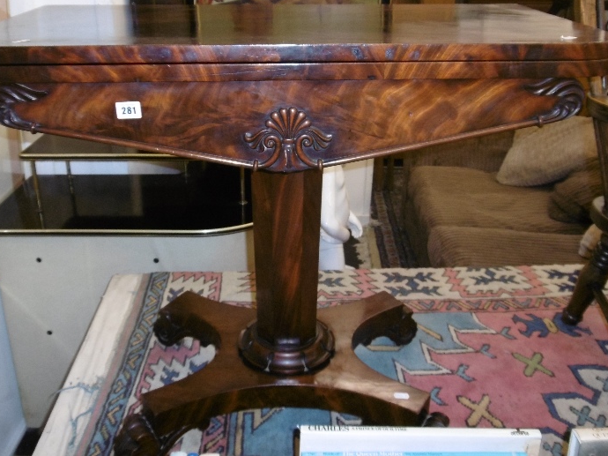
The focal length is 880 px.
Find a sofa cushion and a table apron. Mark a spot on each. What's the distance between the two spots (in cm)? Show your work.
Sofa cushion: pixel (478, 201), depth ≈ 252.7 cm
Table apron: pixel (286, 114), depth ≈ 125.3 cm
Offset across the image ≈ 58.0 cm
Depth offset = 252.7 - 125.3 = 127.4 cm
Straight-line distance = sqrt(offset across the image^2 + depth offset^2) = sqrt(58.0^2 + 127.4^2) = 140.0 cm
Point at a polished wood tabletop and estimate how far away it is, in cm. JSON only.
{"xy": [282, 63], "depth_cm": 120.9}
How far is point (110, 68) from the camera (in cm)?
120.4
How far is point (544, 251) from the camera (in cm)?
215.4
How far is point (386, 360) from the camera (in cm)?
161.4
